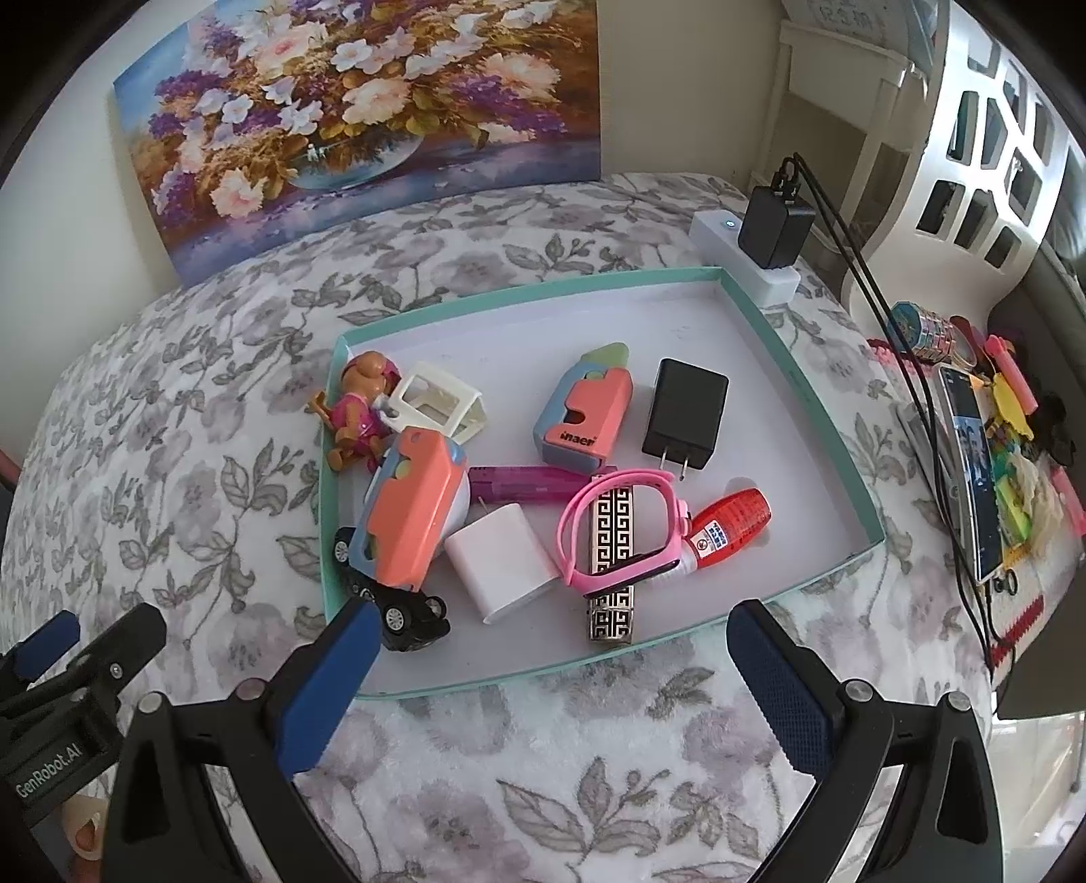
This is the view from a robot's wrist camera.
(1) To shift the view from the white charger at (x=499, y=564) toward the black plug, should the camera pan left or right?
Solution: Right
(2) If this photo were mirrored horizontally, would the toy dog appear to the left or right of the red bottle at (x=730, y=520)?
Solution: Right
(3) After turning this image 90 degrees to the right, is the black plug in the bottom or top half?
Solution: Bottom
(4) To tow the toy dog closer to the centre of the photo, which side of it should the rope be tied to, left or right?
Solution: Right
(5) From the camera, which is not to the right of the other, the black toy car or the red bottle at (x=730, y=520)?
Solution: The black toy car
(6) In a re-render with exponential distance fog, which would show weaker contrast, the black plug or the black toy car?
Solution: The black plug
